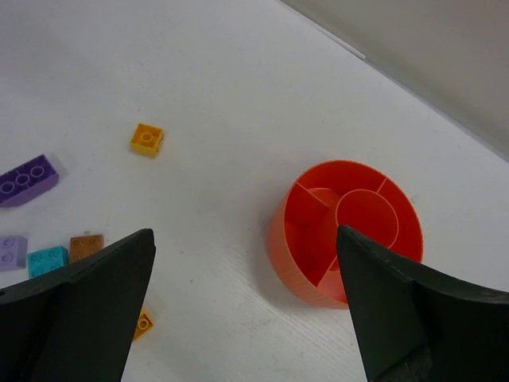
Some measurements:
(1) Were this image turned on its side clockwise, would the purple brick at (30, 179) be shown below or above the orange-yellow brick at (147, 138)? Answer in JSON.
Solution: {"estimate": "above"}
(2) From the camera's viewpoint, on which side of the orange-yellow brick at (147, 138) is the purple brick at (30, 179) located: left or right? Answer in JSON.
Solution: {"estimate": "left"}
